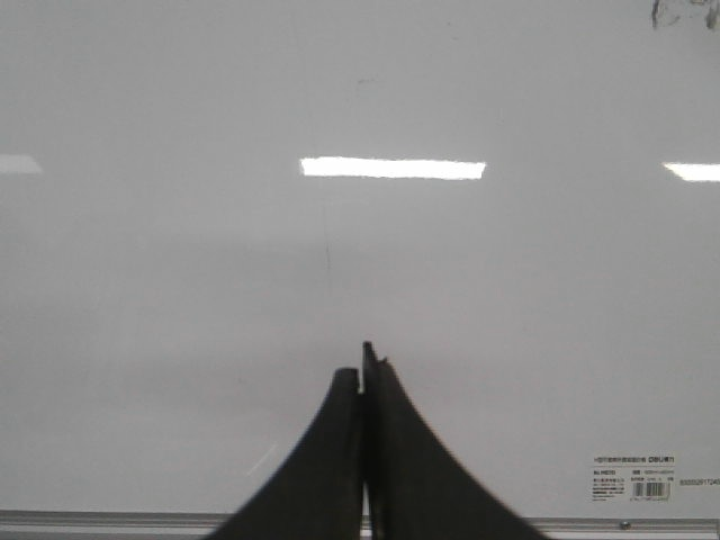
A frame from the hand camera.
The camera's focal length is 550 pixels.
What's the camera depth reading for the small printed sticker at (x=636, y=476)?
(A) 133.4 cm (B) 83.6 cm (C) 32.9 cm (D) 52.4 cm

C

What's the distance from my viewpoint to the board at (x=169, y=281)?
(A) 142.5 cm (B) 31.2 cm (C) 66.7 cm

B

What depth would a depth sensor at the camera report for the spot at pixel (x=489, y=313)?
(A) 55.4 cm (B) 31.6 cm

B

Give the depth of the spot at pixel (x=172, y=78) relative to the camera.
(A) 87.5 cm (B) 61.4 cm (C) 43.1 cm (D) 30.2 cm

D

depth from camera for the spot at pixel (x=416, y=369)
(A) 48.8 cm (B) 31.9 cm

B

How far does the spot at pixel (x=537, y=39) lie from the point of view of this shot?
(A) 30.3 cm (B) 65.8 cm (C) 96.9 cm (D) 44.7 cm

A

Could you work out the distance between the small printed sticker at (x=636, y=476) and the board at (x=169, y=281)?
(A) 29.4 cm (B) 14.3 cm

A

